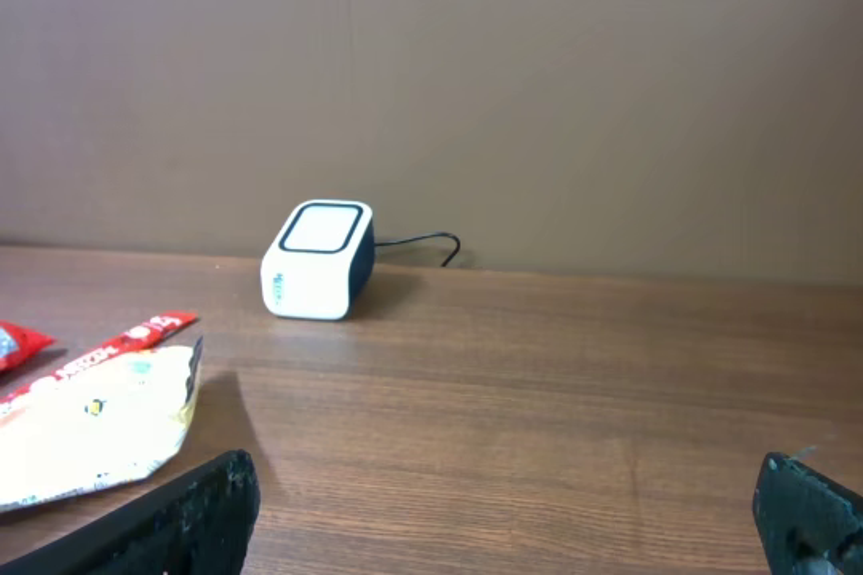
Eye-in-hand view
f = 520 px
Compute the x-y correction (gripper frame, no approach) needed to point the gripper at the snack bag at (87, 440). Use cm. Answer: It's 25.3 centimeters to the left and 14.1 centimeters down.
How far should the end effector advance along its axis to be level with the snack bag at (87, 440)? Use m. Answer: 0.168 meters.
